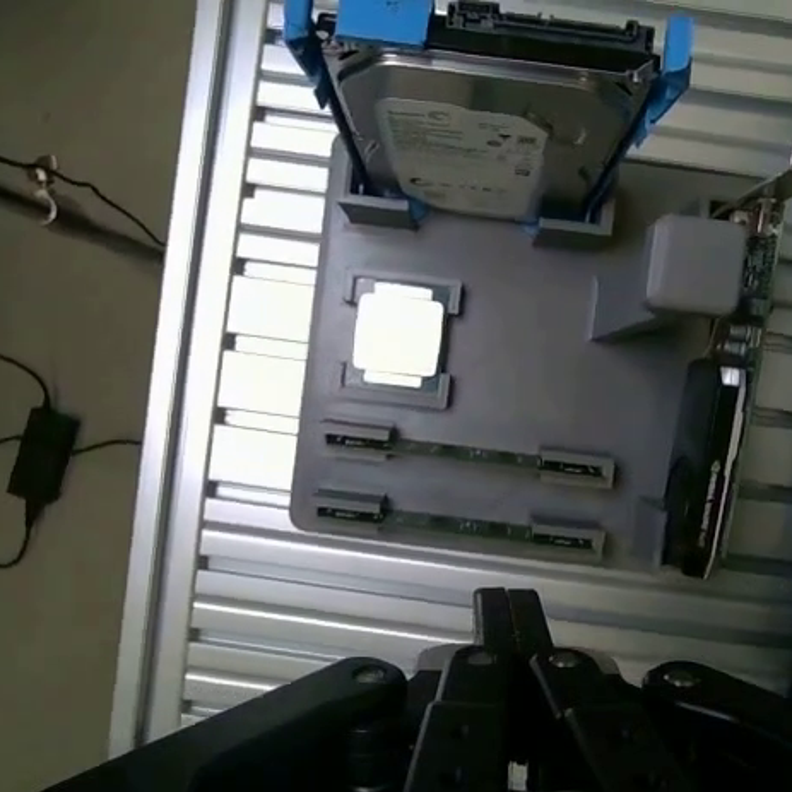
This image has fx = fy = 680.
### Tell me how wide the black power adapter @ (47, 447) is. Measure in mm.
About 90 millimetres.

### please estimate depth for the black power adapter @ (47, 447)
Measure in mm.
About 1205 millimetres.

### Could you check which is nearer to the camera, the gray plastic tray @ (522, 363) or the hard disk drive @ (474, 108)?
The hard disk drive.

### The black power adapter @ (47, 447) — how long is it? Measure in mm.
About 201 millimetres.

